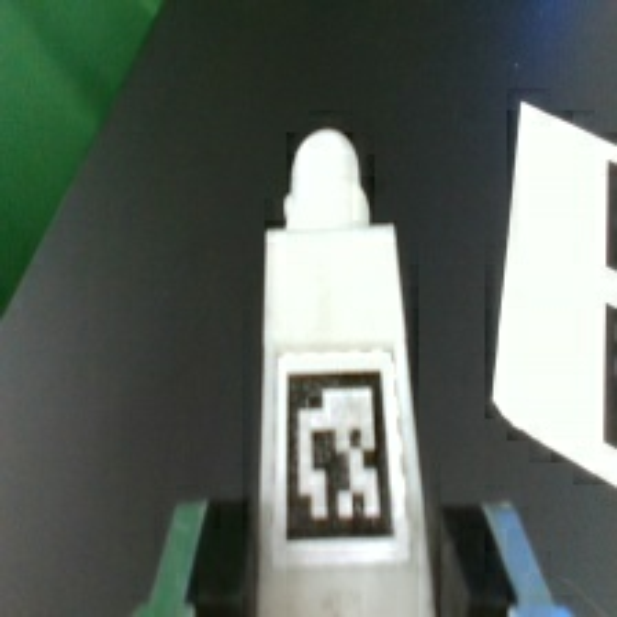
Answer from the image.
What's the z-distance of the surface at (202,152) from the camera? I need it in m. 0.265 m.
I'm checking: the surface at (285,97) further than 0.13 m from the camera? True or false? True.
the depth at the surface at (574,152)? I need it in m. 0.266 m.
What is the direct line distance between the surface at (172,342) and the surface at (601,494)? I need it in m. 0.212 m.
Which of the surface at (174,458) and the surface at (557,265) is at the front, depth-wise? The surface at (174,458).
Give me the direct distance from the surface at (174,458) to the surface at (285,97). I need it in m. 0.145 m.
